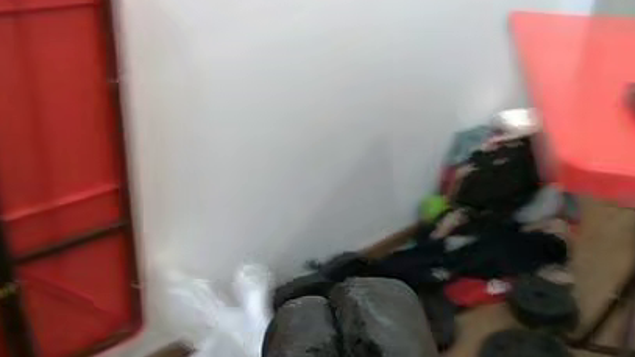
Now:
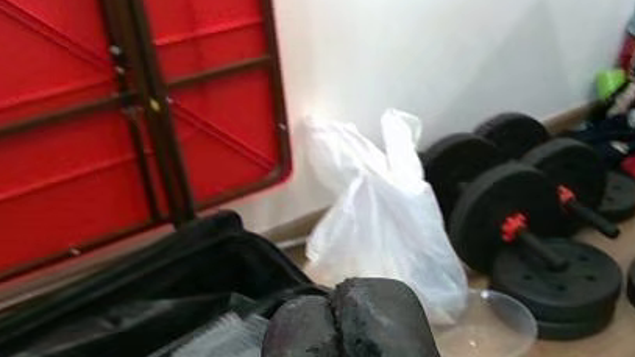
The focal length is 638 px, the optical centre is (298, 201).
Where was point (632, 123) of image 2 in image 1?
[449, 250]
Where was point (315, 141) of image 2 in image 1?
[170, 295]
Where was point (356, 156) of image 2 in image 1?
[211, 313]
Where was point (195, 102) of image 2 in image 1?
[47, 270]
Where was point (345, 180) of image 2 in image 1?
[197, 334]
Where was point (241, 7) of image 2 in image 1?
[98, 175]
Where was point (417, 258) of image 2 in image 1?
out of view
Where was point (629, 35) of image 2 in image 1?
[449, 165]
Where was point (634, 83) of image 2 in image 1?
[452, 211]
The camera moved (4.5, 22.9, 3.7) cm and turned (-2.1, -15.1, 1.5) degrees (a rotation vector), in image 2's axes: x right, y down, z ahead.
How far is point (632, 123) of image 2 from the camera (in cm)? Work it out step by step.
Match in image 1: (449, 250)
Lens distortion: small
Without the rotation = (449, 250) rotated by (2.1, 15.1, -1.5) degrees = (644, 224)
Shift in y = 224 - 123 = 101 px
Pixels from centre = 224 - 201 = 23 px
Depth = (focal length * move down - pixels from centre * move ahead) / shift = (638 * 22.9 - 23 * 3.7) / 101 = (14610.2 - 85.1) / 101 = 14525.1 / 101 = 143.8 cm
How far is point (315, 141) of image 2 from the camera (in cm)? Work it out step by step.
Match in image 1: (170, 295)
Lens distortion: small
Without the rotation = (170, 295) rotated by (2.1, 15.1, -1.5) degrees = (342, 271)
Shift in y = 271 - 141 = 130 px
Pixels from centre = 271 - 201 = 70 px
Depth = (focal length * move down - pixels from centre * move ahead) / shift = (638 * 22.9 - 70 * 3.7) / 130 = (14610.2 - 259) / 130 = 14351.2 / 130 = 110.4 cm
